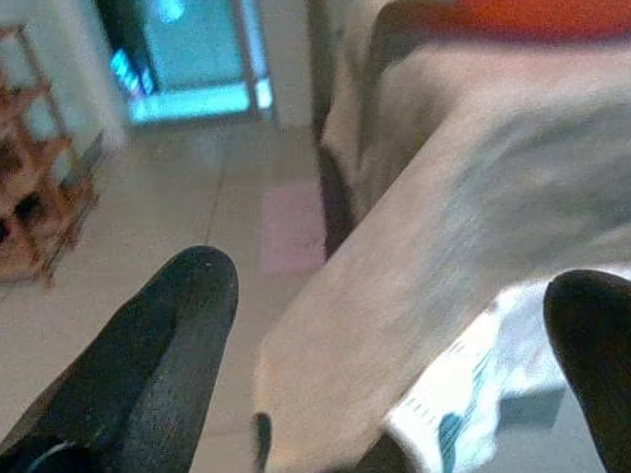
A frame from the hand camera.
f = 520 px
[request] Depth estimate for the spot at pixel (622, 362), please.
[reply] ~7.4 centimetres
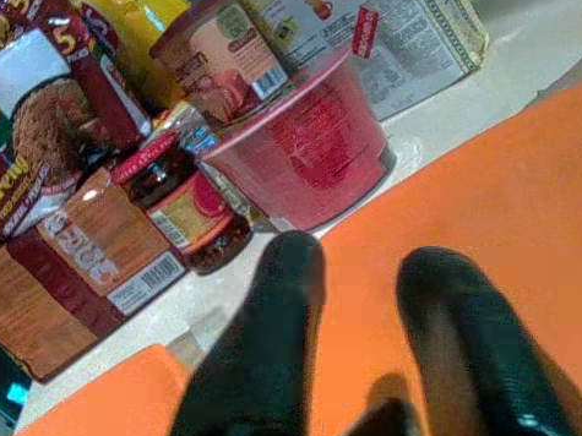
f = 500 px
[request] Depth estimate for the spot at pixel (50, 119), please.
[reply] ~40.1 centimetres
